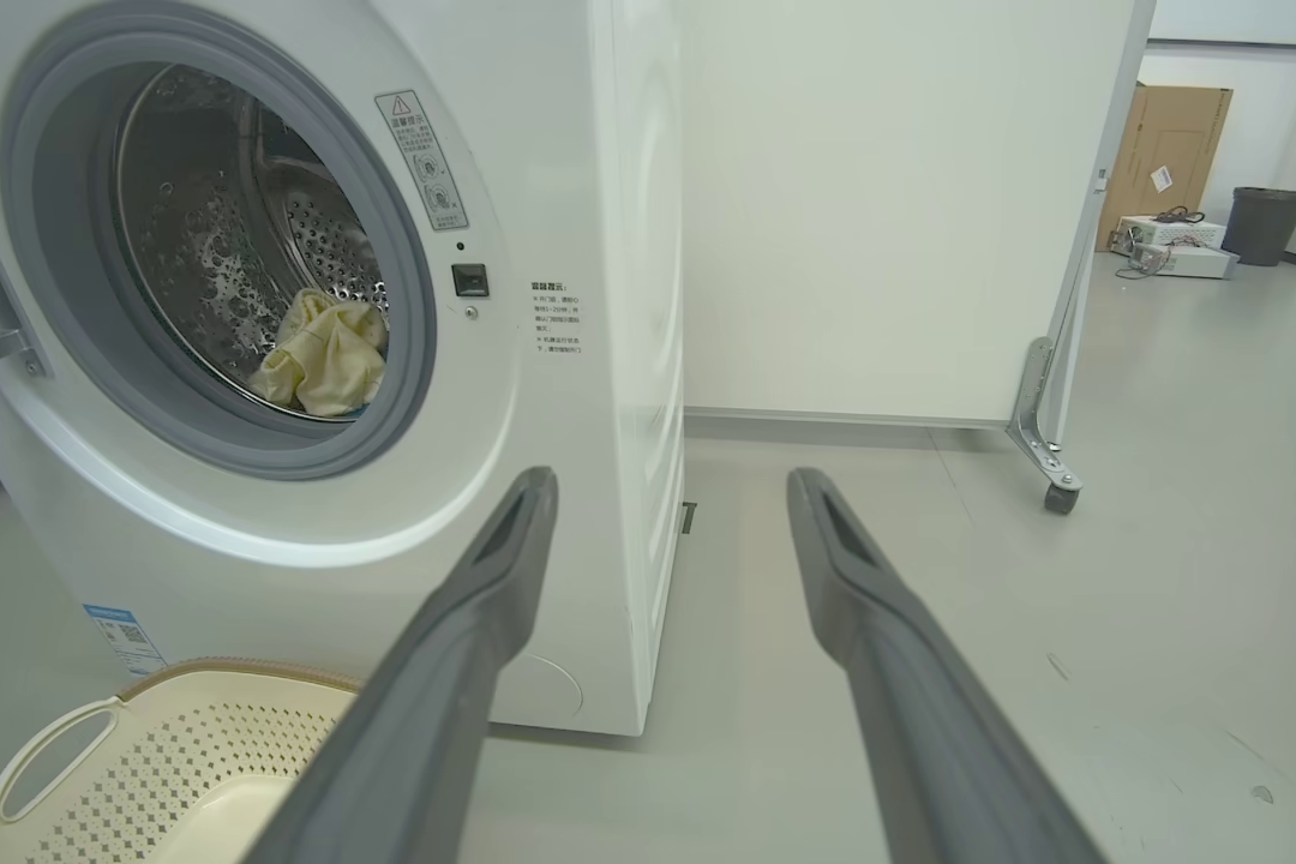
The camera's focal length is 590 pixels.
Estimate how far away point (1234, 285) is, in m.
2.202
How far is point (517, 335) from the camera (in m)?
0.379
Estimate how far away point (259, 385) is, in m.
0.562
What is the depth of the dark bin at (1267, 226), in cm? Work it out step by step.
Real size ≈ 29.0 cm
Edge pixels: (1229, 218), (1292, 232)
Size in pixels = √((1292 - 1229)² + (232 - 218)²) = 65 px
Distance from the camera = focal length × real size / size in pixels = 590 × 29.0 / 65 = 263.2 cm
